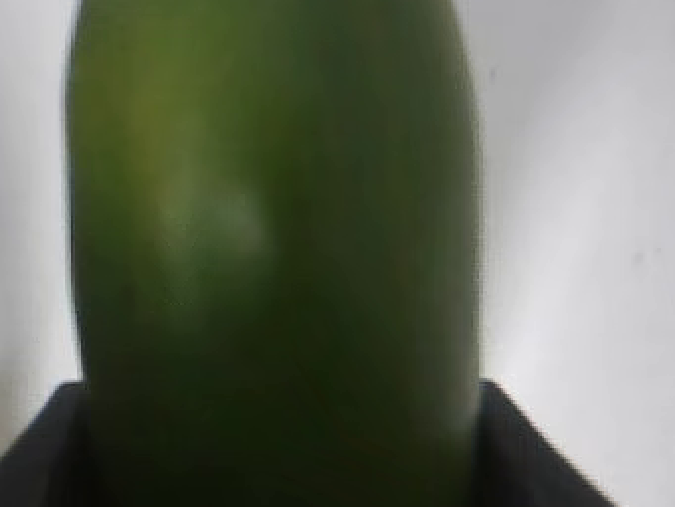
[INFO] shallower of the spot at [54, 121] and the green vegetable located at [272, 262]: green vegetable located at [272, 262]
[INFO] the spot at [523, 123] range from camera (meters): 0.193
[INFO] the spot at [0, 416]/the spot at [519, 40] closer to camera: spot at [519, 40]
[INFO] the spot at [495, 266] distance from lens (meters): 0.202
